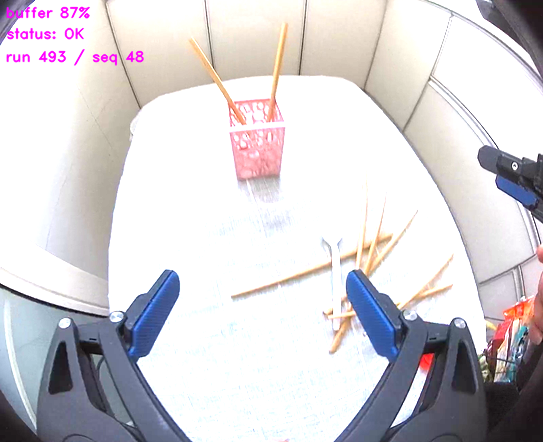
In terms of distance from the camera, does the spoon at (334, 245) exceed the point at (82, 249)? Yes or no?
No.

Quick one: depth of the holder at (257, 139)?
24.1 centimeters.

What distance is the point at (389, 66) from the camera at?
64.7 centimeters.

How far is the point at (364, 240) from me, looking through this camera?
25.7 centimeters.

